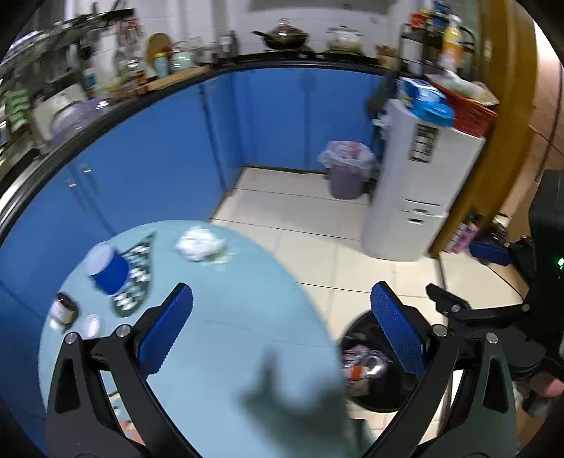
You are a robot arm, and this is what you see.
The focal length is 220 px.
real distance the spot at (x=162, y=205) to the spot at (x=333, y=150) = 93.9 centimetres
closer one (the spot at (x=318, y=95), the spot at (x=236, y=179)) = the spot at (x=318, y=95)
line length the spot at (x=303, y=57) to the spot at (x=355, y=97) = 42.0 centimetres
